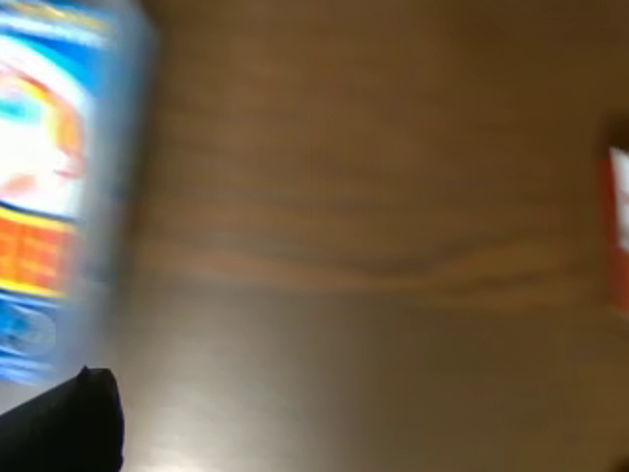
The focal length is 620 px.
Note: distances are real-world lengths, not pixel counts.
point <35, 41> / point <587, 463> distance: 361 millimeters.
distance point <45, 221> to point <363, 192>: 149 millimeters.
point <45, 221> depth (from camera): 294 millimeters.
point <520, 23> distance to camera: 323 millimeters.
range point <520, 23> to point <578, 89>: 49 millimeters.
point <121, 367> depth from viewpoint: 343 millimeters.
